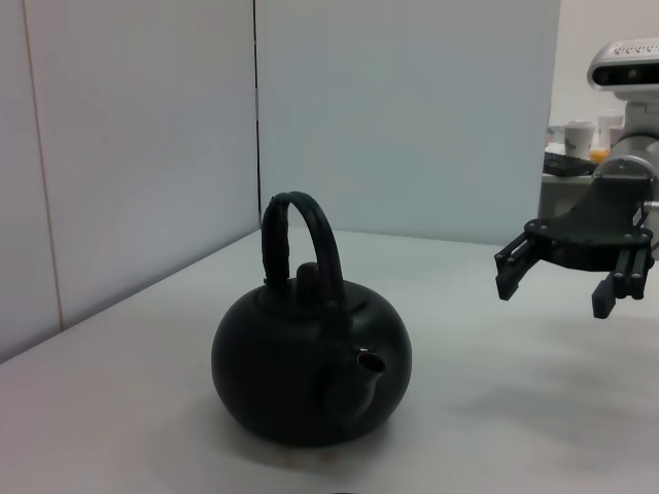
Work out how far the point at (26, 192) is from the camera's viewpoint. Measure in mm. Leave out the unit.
538
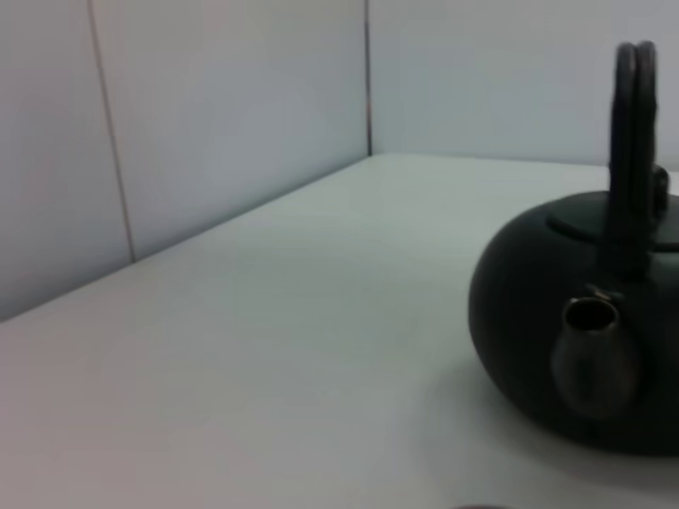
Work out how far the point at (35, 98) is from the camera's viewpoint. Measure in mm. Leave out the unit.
420
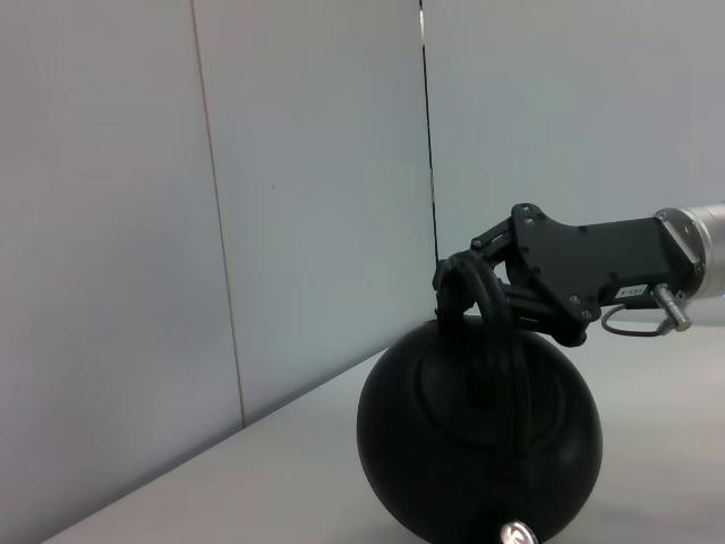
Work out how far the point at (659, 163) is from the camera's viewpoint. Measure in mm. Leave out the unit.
802
